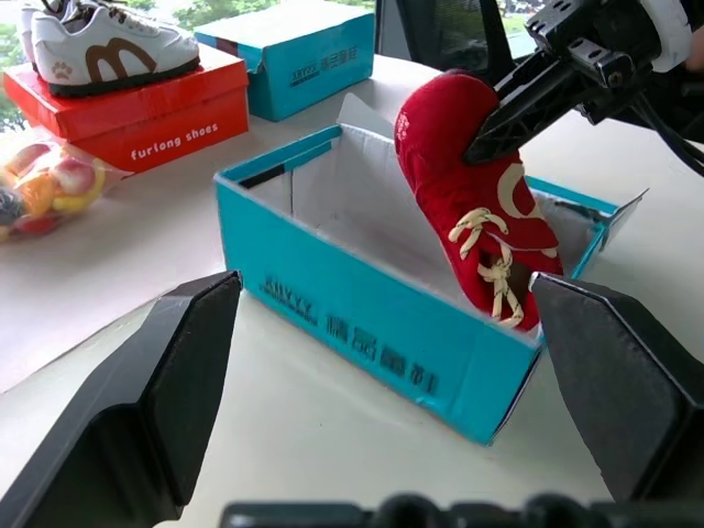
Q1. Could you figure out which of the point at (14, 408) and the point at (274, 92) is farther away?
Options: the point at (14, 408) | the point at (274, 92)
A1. the point at (274, 92)

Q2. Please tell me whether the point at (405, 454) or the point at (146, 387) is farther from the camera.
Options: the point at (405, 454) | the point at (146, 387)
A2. the point at (405, 454)

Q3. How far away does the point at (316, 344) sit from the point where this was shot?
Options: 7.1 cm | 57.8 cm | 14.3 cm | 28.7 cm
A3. 28.7 cm

